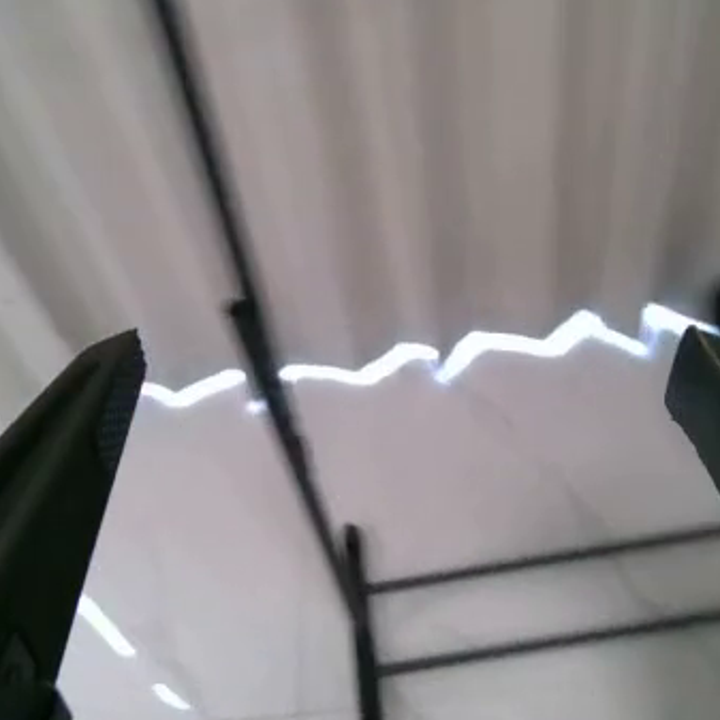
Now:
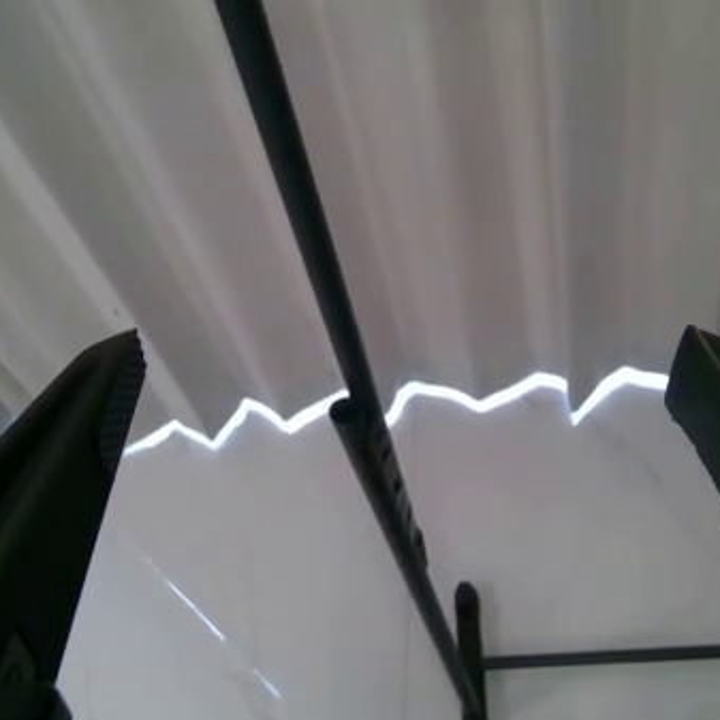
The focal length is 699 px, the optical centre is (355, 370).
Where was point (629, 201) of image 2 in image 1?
[473, 185]
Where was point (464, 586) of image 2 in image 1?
[350, 527]
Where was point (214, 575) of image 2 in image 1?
[115, 542]
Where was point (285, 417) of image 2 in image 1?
[175, 392]
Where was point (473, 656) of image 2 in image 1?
[357, 584]
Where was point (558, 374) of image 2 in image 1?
[421, 343]
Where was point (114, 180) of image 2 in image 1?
[11, 162]
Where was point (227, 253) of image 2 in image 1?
[121, 233]
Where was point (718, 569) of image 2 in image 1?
[562, 494]
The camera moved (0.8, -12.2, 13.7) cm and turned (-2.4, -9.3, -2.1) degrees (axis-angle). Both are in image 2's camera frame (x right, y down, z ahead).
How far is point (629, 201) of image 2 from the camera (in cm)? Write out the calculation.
In image 1: (473, 185)
Lens distortion: small
Without the rotation = (473, 185) rotated by (2.4, 9.3, 2.1) degrees = (604, 151)
Shift in y = 151 - 201 = -50 px
Pixels from centre = 151 - 370 = -219 px
Depth = (focal length * move down - pixels from centre * move ahead) / shift = (699 * (-12.2) - (-219) * 13.7) / (-50) = (-8527.8 - (-3000.3)) / (-50) = -5527.5 / (-50) = 110.5 cm
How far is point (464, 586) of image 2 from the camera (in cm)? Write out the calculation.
In image 1: (350, 527)
Lens distortion: small
Without the rotation = (350, 527) rotated by (2.4, 9.3, 2.1) degrees = (459, 500)
Shift in y = 500 - 586 = -86 px
Pixels from centre = 500 - 370 = 130 px
Depth = (focal length * move down - pixels from centre * move ahead) / shift = (699 * (-12.2) - 130 * 13.7) / (-86) = (-8527.8 - 1781) / (-86) = -10308.8 / (-86) = 119.9 cm
